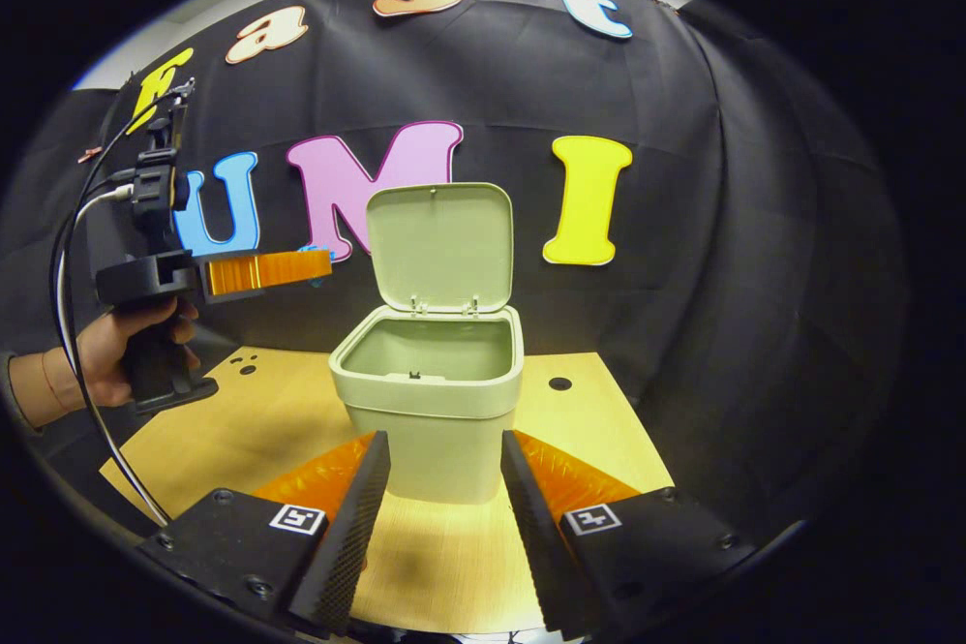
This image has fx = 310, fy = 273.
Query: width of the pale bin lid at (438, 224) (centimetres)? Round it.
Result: about 19 cm
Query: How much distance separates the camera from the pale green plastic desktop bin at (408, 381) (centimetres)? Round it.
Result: about 27 cm
